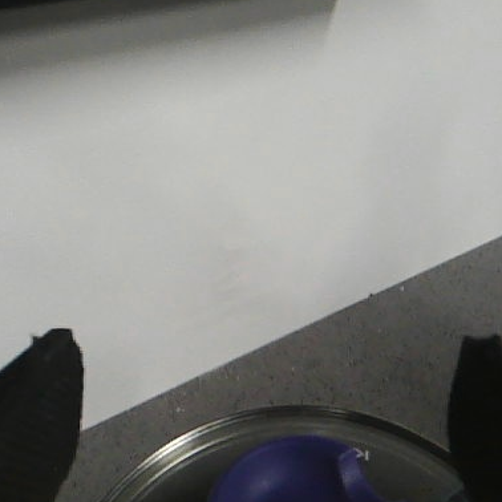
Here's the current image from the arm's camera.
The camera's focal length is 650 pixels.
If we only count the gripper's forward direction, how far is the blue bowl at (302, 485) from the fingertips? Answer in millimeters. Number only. 57
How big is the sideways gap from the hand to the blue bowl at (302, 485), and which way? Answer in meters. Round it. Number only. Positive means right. 0.01
